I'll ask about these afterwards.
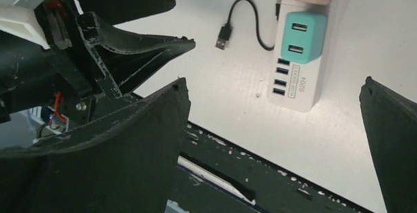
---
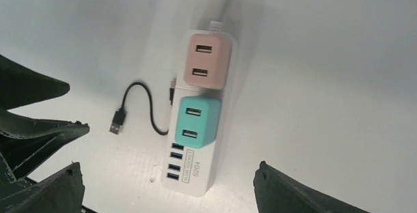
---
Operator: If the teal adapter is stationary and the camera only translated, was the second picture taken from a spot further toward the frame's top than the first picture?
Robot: Yes
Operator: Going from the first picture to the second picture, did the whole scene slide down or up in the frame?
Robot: Down
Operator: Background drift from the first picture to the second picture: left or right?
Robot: Left
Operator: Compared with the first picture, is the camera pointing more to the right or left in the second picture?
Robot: Right
